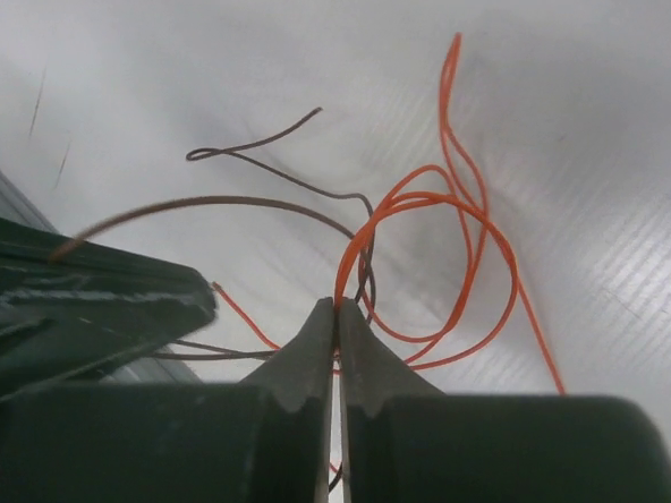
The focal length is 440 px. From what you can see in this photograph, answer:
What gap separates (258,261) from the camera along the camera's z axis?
0.229 metres

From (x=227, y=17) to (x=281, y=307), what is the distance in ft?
0.484

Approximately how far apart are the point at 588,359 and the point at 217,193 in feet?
0.621

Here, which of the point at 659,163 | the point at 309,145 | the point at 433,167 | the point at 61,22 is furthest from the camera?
the point at 61,22

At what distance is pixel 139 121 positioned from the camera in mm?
258

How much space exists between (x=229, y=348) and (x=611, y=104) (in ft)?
0.686

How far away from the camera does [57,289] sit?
94 mm

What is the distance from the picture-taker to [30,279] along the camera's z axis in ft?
0.294

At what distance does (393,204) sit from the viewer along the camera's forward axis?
0.628 ft

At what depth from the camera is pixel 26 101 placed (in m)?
0.307

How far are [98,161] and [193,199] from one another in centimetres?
8.4

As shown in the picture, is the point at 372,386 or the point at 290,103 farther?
the point at 290,103

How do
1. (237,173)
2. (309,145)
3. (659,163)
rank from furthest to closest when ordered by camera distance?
(237,173) > (309,145) > (659,163)

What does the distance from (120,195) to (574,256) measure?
9.84 inches

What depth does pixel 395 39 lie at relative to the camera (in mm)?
185

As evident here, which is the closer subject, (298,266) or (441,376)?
(441,376)

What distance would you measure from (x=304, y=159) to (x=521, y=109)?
0.096 meters

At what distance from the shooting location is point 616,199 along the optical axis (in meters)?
0.154

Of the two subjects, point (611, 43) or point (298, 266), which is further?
point (298, 266)

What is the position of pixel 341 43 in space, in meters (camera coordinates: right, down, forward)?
(0.003, -0.091, 0.195)

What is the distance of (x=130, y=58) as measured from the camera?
25.6 cm

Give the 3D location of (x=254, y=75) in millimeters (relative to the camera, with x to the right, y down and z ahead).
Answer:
(-40, -86, 218)

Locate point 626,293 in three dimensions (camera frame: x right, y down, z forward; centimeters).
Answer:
(10.4, 1.5, 15.6)
